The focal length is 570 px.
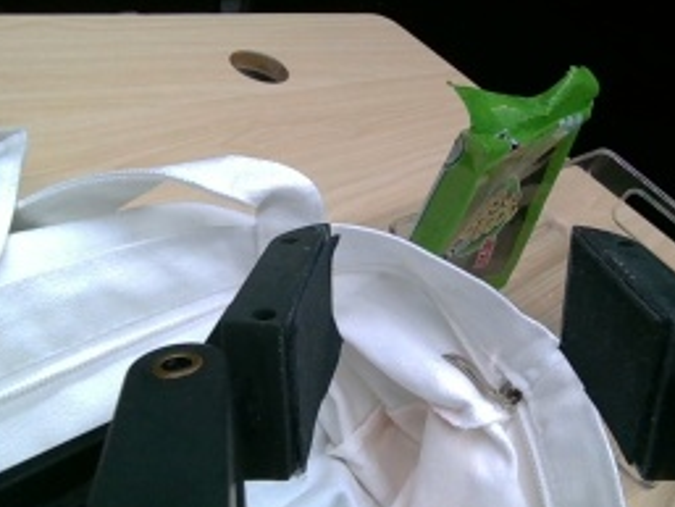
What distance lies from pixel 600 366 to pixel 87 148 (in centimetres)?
33.7

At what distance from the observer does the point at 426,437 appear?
218 millimetres

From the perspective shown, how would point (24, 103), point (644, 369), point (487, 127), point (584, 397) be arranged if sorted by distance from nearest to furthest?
1. point (644, 369)
2. point (584, 397)
3. point (487, 127)
4. point (24, 103)

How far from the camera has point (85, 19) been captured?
18.08 inches

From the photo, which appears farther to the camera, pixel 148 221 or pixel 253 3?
pixel 253 3

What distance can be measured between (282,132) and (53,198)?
0.247 m

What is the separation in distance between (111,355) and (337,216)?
8.36 inches

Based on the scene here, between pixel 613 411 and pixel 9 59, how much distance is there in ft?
1.396

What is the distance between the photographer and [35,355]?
183mm

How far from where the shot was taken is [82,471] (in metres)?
0.071

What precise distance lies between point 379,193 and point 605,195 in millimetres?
264

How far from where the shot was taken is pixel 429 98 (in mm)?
564

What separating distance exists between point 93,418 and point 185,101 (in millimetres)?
283

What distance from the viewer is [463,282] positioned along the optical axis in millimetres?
209

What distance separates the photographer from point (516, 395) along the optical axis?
0.213 m

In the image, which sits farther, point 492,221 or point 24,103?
point 24,103

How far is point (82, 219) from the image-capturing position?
8.35 inches

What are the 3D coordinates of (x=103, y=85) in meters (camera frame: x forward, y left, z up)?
(0.407, 0.154, 0.112)

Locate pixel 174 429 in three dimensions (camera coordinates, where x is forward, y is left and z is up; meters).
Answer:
(0.063, 0.017, -0.019)

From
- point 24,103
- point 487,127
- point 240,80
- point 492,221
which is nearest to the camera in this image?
point 487,127

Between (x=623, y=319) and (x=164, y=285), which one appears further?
(x=164, y=285)

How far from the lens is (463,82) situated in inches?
24.39

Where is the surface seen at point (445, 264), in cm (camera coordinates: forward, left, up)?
(20.4, -3.9, -0.4)
